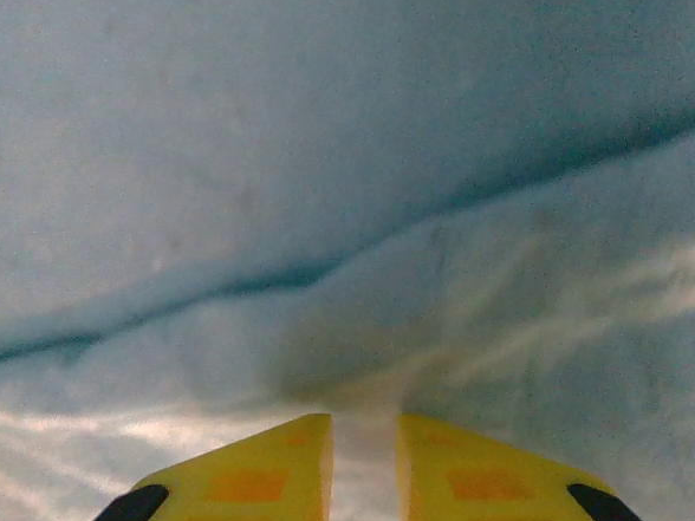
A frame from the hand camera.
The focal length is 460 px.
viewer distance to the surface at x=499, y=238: 7.2cm.
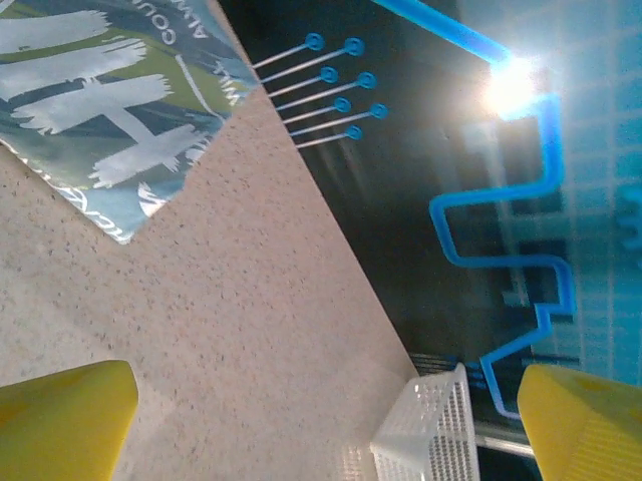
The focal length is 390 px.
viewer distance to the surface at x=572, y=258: 48.8cm.
